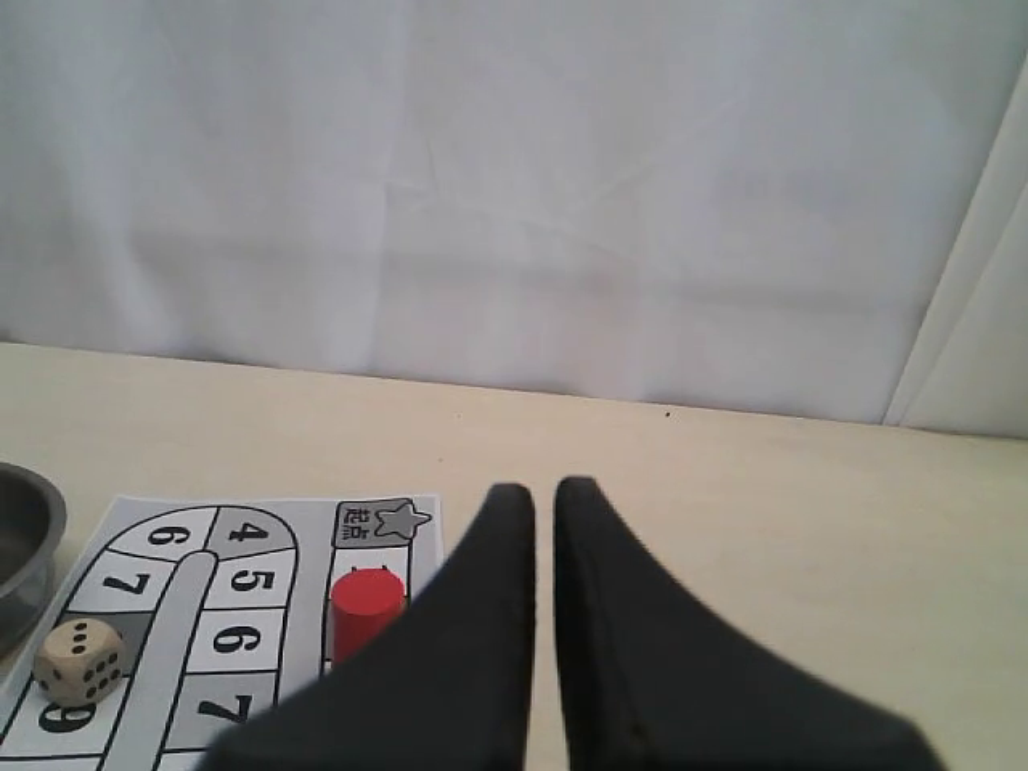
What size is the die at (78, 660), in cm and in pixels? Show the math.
True span: about 3.9 cm
Endpoints: (78, 619), (78, 705)
Apparent span = 705 - 619 = 86 px
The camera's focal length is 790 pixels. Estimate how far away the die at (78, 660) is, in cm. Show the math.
Depth = focal length * true span / apparent span = 790 * 3.9 / 86 = 35.8 cm
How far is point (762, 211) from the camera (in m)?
0.65
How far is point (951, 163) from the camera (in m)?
0.63
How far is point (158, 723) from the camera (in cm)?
36.5
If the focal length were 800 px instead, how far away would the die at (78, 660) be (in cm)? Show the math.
Depth = focal length * true span / apparent span = 800 * 3.9 / 86 = 36.3 cm
